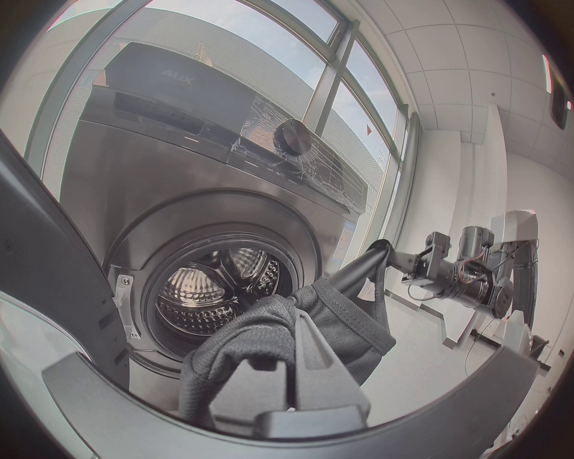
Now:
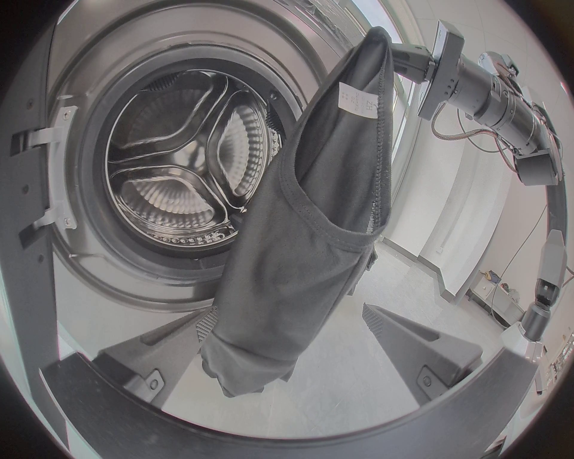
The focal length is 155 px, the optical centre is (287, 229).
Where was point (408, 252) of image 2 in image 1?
[410, 302]
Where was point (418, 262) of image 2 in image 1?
[421, 310]
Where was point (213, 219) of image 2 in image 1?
[223, 296]
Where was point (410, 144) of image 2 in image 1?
[405, 198]
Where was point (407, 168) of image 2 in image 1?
[404, 220]
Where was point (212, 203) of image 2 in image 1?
[224, 286]
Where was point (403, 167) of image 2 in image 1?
[400, 221]
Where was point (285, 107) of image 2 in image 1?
[279, 259]
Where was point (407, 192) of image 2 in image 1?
[406, 244]
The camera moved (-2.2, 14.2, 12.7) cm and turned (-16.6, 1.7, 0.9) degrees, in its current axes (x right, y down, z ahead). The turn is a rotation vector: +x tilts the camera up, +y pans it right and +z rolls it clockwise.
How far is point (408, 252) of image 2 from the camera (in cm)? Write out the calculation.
Same point in image 1: (410, 302)
Lens distortion: too large to triangulate
Depth ≈ 190.0 cm
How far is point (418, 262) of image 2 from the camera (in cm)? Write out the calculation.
Same point in image 1: (421, 310)
Lens distortion: too large to triangulate
Depth ≈ 191.1 cm
